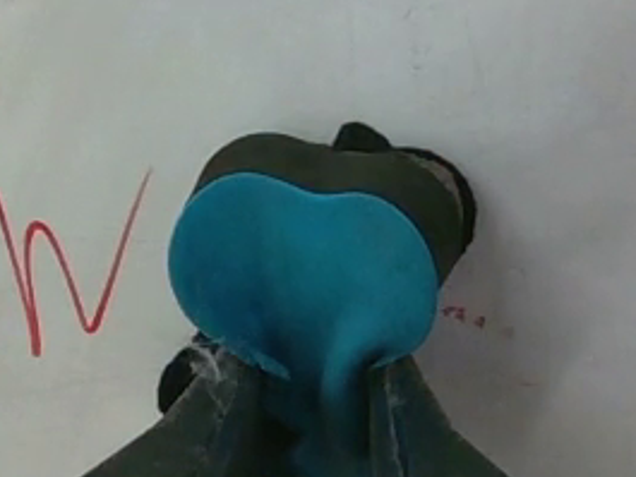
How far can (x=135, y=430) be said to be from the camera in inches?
7.22

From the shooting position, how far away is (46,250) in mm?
169

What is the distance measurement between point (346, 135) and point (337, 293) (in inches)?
1.05

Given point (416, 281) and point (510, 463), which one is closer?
point (416, 281)

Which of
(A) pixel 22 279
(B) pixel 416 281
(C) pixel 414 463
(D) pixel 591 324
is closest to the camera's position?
(C) pixel 414 463

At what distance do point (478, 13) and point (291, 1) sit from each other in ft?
0.082

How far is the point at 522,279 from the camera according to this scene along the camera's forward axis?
0.480ft

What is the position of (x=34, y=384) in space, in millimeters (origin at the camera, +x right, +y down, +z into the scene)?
(-50, 26, 185)

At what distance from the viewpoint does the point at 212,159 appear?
13.7 centimetres

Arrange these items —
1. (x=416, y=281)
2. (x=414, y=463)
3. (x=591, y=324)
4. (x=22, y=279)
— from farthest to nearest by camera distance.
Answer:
1. (x=22, y=279)
2. (x=591, y=324)
3. (x=416, y=281)
4. (x=414, y=463)

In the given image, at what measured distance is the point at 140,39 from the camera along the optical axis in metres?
0.145

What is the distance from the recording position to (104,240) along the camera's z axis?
0.165 meters

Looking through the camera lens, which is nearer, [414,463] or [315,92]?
[414,463]

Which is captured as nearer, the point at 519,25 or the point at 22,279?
the point at 519,25

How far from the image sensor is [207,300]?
0.422 feet

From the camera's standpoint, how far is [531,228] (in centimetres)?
14.2

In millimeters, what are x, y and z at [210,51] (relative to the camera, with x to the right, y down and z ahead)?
(-15, -26, 143)

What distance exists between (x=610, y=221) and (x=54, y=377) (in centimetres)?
10.0

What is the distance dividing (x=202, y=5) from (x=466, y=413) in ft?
0.242

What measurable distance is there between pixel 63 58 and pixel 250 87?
2.8 centimetres

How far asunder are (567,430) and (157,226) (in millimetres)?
71

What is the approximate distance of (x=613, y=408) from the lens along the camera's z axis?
15.2 cm

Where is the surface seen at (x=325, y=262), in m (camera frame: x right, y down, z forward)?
(0.001, 0.003, 0.124)
